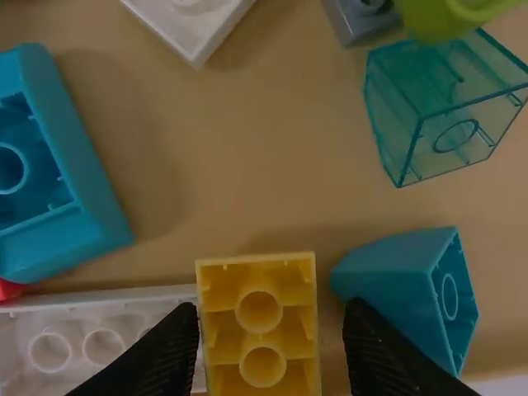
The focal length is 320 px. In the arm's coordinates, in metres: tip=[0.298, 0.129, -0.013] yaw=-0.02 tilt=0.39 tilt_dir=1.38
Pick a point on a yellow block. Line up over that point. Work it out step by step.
Yellow block: pixel (259, 325)
Spot straight below the gripper: (272, 317)
Offset right in the image: about -0.004 m
Offset up in the image: about 0.005 m, ignoring height (the point only appears below the landing spot because of the viewpoint)
Image right, in the arm's axes = (cos(yaw), sin(yaw)) = (cos(-0.02), sin(-0.02)) = (1.000, -0.020)
Image up, in the arm's axes = (-sin(yaw), cos(yaw)) = (0.020, 1.000)
Move = offset right * image right + offset up * image up = -0.004 * (1.000, -0.020) + 0.005 * (0.020, 1.000) = (-0.004, 0.005) m
New position = tip + move = (0.298, 0.129) + (-0.004, 0.005) = (0.294, 0.134) m
Distance to move = sqrt((-0.004)^2 + 0.005^2) = 0.006 m
Lined up before moving (within 0.02 m)? 0.006 < 0.02, so yes
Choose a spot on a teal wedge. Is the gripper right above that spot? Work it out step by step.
Teal wedge: pixel (397, 271)
Spot straight below the gripper: (272, 317)
Offset right in the image: about 0.030 m
Offset up in the image: about 0.018 m
Image right, in the arm's axes = (cos(yaw), sin(yaw)) = (cos(-0.02), sin(-0.02)) = (1.000, -0.020)
Image up, in the arm's axes = (-sin(yaw), cos(yaw)) = (0.020, 1.000)
Move = offset right * image right + offset up * image up = 0.030 * (1.000, -0.020) + 0.018 * (0.020, 1.000) = (0.030, 0.017) m
New position = tip + move = (0.298, 0.129) + (0.030, 0.017) = (0.328, 0.146) m
Distance to move = sqrt(0.030^2 + 0.017^2) = 0.034 m
Lined up (within 0.02 m)? 0.034 >= 0.02, so no
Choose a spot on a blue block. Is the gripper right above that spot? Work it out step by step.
Blue block: pixel (70, 181)
Spot straight below the gripper: (272, 317)
Offset right in the image: about -0.053 m
Offset up in the image: about 0.040 m
Image right, in the arm's axes = (cos(yaw), sin(yaw)) = (cos(-0.02), sin(-0.02)) = (1.000, -0.020)
Image up, in the arm's axes = (-sin(yaw), cos(yaw)) = (0.020, 1.000)
Move = offset right * image right + offset up * image up = -0.053 * (1.000, -0.020) + 0.040 * (0.020, 1.000) = (-0.052, 0.041) m
New position = tip + move = (0.298, 0.129) + (-0.052, 0.041) = (0.246, 0.170) m
Distance to move = sqrt((-0.052)^2 + 0.041^2) = 0.066 m
Lined up (within 0.02 m)? 0.066 >= 0.02, so no
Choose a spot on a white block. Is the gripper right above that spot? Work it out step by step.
White block: pixel (106, 337)
Spot straight below the gripper: (272, 317)
Offset right in the image: about -0.052 m
Offset up in the image: about -0.010 m
Image right, in the arm's axes = (cos(yaw), sin(yaw)) = (cos(-0.02), sin(-0.02)) = (1.000, -0.020)
Image up, in the arm's axes = (-sin(yaw), cos(yaw)) = (0.020, 1.000)
Move = offset right * image right + offset up * image up = -0.052 * (1.000, -0.020) + (-0.010) * (0.020, 1.000) = (-0.052, -0.009) m
New position = tip + move = (0.298, 0.129) + (-0.052, -0.009) = (0.246, 0.120) m
Distance to move = sqrt((-0.052)^2 + (-0.009)^2) = 0.053 m
Lined up (within 0.02 m)? 0.053 >= 0.02, so no
